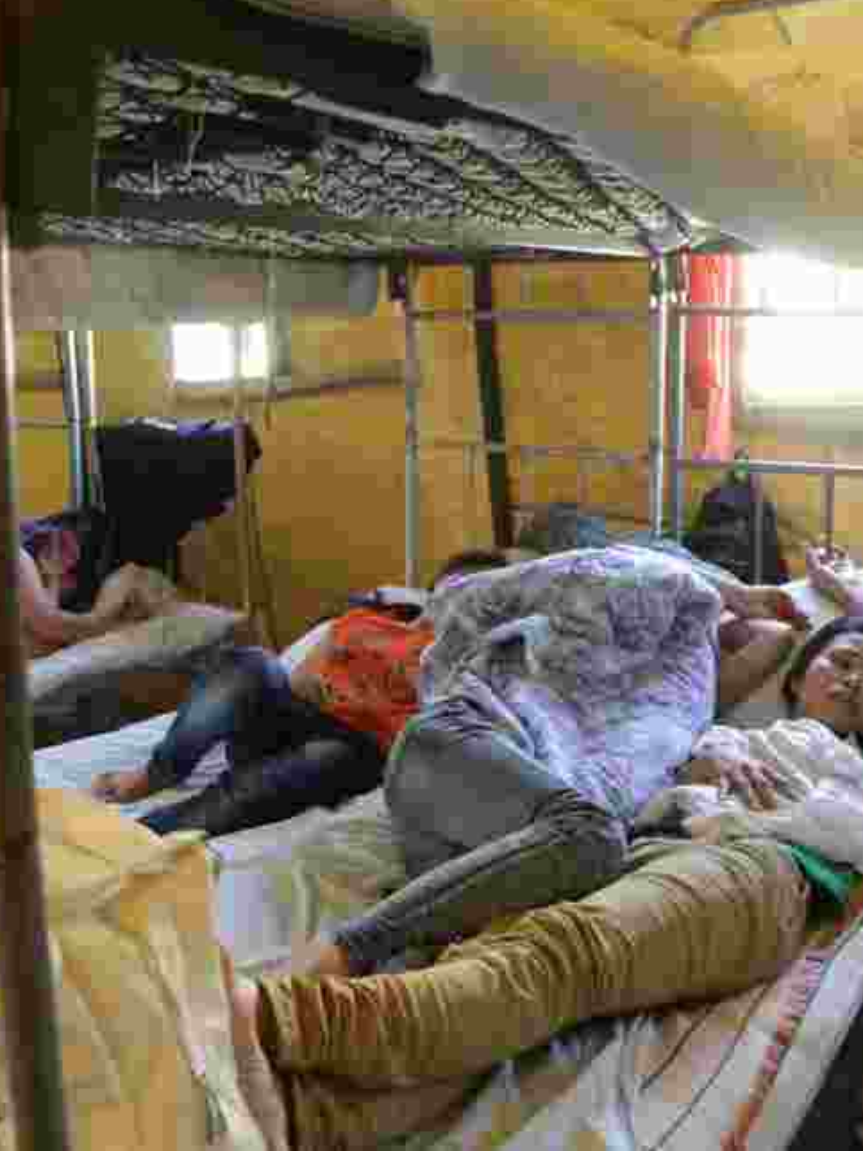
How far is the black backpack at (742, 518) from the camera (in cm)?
324.4
